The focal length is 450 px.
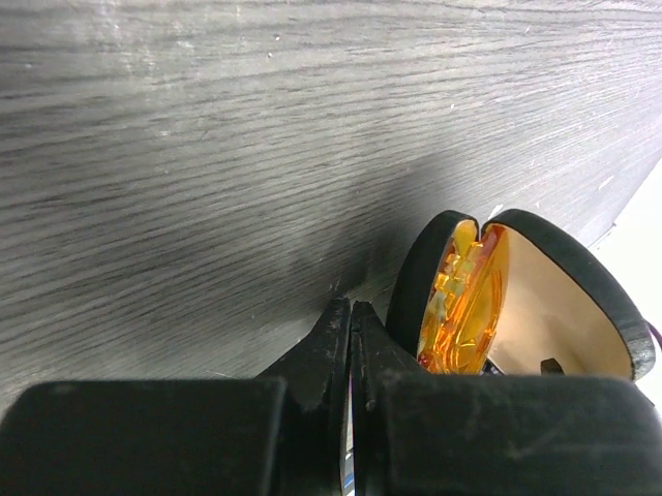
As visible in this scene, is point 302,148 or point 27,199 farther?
point 302,148

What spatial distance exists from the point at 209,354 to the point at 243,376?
0.076ft

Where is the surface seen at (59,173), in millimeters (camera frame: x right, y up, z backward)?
(-37, 10, -63)

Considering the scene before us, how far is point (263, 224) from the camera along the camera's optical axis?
99mm

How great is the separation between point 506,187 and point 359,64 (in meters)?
0.13

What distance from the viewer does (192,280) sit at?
94 millimetres

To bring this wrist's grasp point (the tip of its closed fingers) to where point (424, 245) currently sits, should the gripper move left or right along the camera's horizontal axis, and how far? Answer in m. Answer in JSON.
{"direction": "right", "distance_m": 0.019}

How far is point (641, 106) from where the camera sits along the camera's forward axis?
29.3 centimetres

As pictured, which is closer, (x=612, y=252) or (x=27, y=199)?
(x=27, y=199)

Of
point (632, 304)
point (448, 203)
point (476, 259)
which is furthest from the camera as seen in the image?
point (448, 203)

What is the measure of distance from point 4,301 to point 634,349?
13.4 cm

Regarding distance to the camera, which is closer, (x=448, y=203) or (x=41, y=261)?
(x=41, y=261)

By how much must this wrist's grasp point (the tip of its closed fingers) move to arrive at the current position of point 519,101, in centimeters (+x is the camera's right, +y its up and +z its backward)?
(6.0, 7.0, -0.3)

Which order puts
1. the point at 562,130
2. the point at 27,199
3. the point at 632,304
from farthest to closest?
the point at 562,130 → the point at 632,304 → the point at 27,199

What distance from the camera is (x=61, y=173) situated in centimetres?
6.3

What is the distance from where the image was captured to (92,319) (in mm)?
83

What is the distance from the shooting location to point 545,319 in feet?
0.45

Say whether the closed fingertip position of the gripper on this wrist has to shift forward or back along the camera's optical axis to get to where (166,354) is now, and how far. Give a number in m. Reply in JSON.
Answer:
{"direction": "back", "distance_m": 0.045}

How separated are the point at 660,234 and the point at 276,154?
0.72 m

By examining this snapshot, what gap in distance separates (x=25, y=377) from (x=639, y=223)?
0.75 meters

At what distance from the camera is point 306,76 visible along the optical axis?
0.268 ft

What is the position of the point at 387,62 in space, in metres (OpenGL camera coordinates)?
(0.012, 0.039, -0.094)

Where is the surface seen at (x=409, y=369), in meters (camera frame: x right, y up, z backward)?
(0.015, -0.023, -0.084)

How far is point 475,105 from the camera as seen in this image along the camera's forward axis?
0.13 m

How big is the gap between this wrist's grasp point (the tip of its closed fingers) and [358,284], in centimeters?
0.8

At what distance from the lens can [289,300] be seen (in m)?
0.13

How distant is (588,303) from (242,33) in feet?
0.35
